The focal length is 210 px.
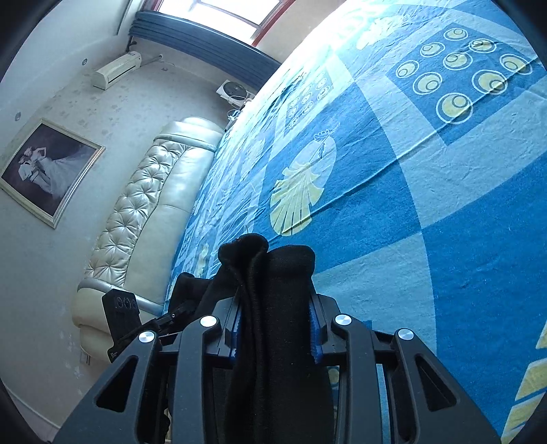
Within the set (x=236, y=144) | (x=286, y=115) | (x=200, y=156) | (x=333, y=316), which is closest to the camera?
(x=333, y=316)

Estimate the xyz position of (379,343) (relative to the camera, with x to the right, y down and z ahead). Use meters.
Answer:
(0.040, 0.044, 0.065)

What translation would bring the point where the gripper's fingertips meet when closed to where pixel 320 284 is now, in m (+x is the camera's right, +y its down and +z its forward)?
(0.033, 0.007, 0.026)

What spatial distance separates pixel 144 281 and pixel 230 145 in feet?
2.93

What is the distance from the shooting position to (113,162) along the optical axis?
130.7 centimetres

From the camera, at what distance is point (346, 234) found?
0.505ft

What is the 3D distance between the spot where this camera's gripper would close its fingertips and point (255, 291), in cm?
2.9

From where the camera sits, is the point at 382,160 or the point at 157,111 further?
the point at 157,111

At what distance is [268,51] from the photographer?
2.04m

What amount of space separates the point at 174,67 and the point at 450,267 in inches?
137.83

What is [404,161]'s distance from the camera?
4.94 inches

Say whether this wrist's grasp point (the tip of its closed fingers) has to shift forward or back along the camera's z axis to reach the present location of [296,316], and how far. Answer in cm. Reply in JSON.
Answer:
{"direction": "back", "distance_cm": 3.4}

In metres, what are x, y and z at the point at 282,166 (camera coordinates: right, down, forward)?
(0.010, -0.096, 0.315)

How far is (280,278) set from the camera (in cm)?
10.9

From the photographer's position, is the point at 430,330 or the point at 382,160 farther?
the point at 382,160

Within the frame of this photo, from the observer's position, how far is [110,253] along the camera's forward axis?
0.93 meters

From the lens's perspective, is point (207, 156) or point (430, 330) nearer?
point (430, 330)

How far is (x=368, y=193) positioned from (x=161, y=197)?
1.35m

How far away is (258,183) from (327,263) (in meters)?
0.26

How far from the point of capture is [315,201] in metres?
0.20

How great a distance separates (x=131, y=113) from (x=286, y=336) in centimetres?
241.0

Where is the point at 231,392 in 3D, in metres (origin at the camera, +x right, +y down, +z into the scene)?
(-0.022, 0.081, 0.079)

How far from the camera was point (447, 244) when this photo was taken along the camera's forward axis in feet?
0.27

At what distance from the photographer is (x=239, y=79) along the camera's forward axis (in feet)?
7.50

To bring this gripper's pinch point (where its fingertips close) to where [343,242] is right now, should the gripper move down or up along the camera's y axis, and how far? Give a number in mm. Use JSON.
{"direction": "up", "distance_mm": 26}

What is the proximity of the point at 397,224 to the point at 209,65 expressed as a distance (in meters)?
3.21

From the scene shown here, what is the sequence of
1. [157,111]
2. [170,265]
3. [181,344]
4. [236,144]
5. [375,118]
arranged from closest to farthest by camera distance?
[181,344] < [375,118] < [236,144] < [170,265] < [157,111]
